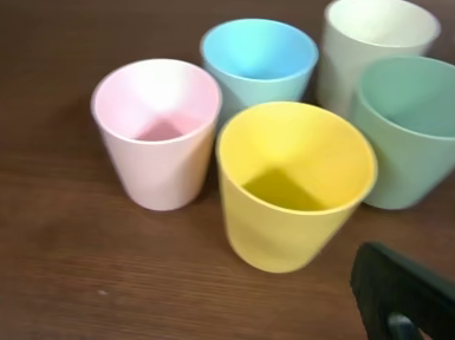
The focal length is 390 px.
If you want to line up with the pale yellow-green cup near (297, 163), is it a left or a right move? Hmm, right.
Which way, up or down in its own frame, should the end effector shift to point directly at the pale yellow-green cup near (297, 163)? Shift down.
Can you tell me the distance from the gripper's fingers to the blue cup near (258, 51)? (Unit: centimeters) My estimate: 23.4cm.
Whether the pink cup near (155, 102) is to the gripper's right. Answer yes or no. no
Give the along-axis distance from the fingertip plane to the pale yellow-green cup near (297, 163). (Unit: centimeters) Approximately 13.5cm.
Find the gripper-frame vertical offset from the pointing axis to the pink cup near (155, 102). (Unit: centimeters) Move the gripper 3.0cm down.
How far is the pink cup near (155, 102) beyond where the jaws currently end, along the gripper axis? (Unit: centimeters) Roughly 17.9cm ahead of the tips.
